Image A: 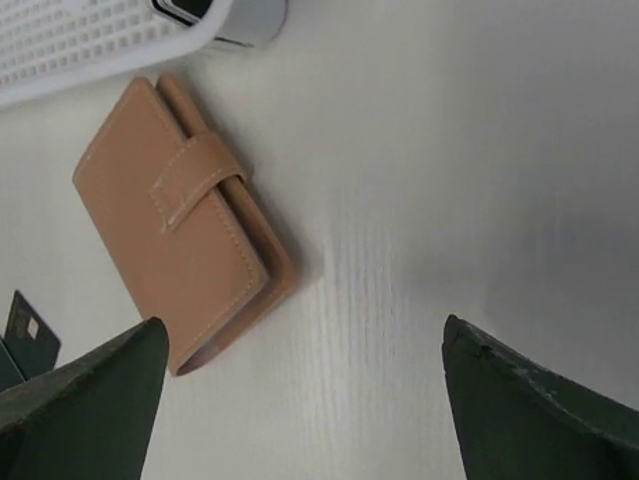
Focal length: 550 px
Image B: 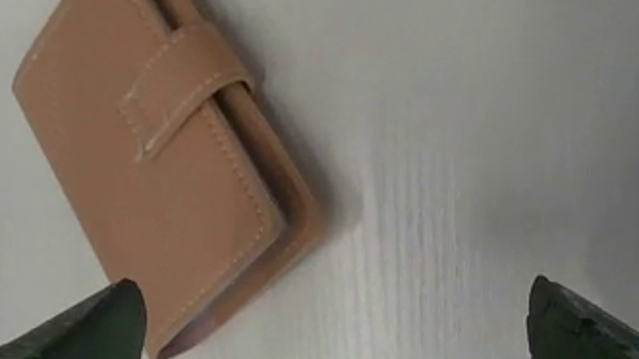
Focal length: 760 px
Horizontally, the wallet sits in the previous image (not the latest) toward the left.
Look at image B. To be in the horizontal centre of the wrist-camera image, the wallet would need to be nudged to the right.
